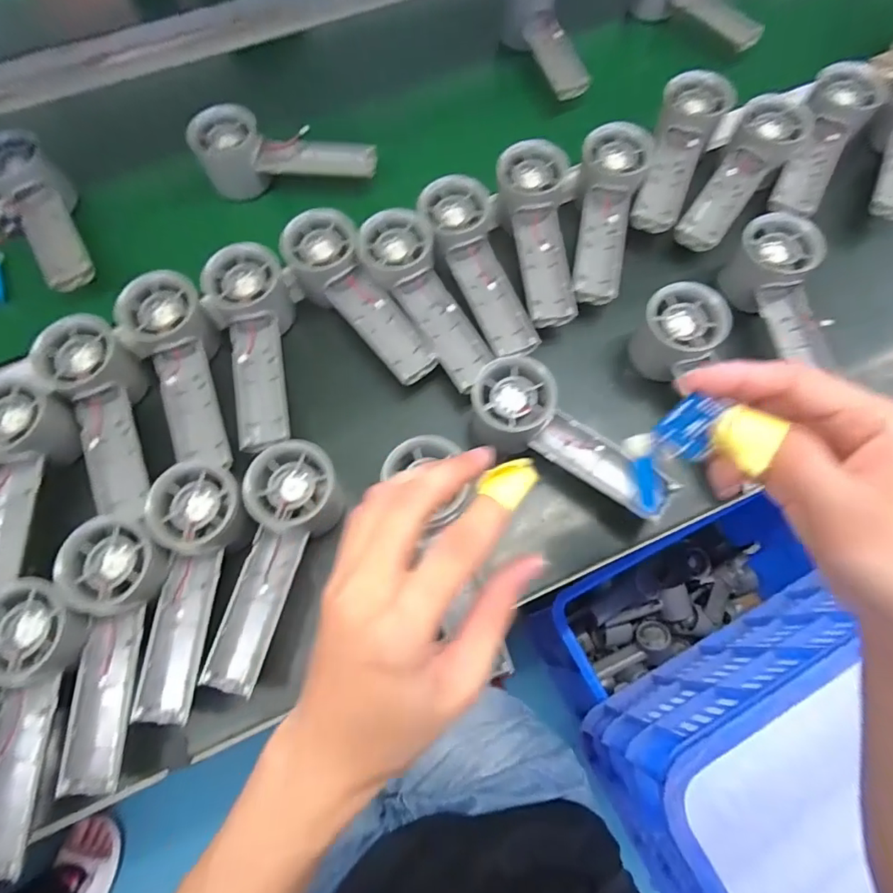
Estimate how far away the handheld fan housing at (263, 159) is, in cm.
48.1
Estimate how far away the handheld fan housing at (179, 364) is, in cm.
39.7
